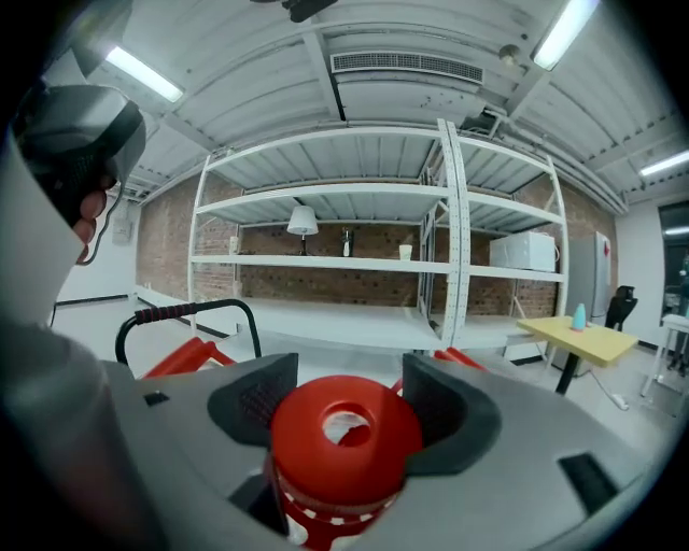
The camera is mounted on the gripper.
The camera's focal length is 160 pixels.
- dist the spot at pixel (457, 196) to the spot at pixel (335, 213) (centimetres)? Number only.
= 94.3
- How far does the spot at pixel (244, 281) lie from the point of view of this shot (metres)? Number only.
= 1.796
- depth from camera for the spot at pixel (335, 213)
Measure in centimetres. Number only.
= 135.8
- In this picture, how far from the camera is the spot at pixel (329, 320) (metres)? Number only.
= 1.158
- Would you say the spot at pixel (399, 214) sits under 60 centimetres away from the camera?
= no
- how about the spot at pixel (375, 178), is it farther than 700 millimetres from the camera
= yes
